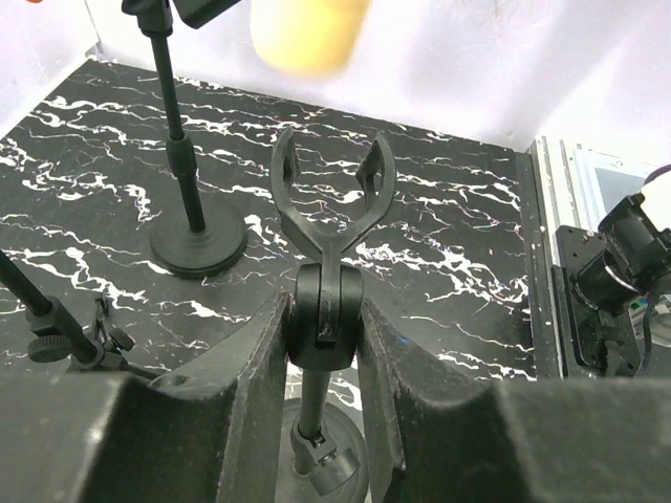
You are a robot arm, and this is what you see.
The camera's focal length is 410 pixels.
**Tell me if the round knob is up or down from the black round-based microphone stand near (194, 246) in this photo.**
down

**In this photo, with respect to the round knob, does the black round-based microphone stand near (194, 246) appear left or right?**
right

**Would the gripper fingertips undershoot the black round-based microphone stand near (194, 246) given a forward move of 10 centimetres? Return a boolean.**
True

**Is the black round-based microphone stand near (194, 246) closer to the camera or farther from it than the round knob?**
farther

